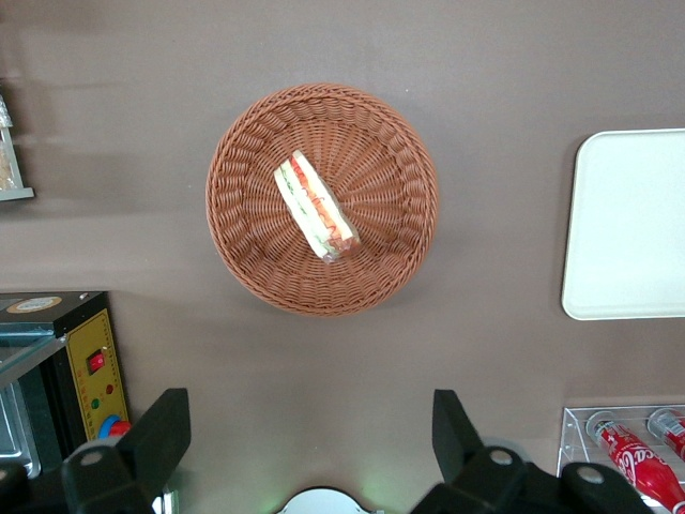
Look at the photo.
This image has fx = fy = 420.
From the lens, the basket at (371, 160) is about 21.5 inches away.
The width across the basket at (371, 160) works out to 11.4 inches.
